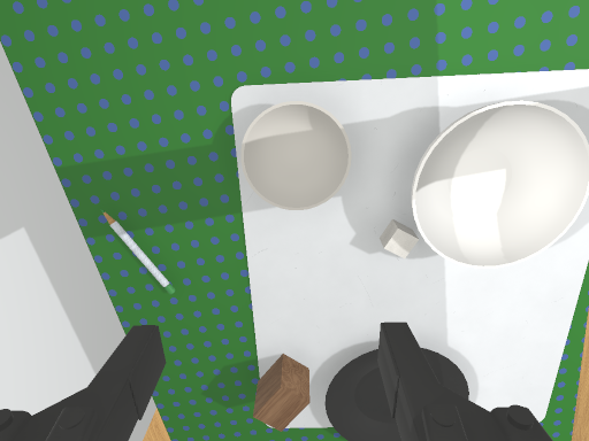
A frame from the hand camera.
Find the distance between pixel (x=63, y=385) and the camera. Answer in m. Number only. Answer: 0.576
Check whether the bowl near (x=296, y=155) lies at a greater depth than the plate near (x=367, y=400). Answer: no
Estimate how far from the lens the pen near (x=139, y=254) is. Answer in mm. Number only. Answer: 435
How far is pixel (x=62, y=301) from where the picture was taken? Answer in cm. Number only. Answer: 60.1
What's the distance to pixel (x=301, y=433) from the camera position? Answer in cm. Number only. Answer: 55.0
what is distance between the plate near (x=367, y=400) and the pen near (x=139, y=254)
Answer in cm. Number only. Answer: 35.7
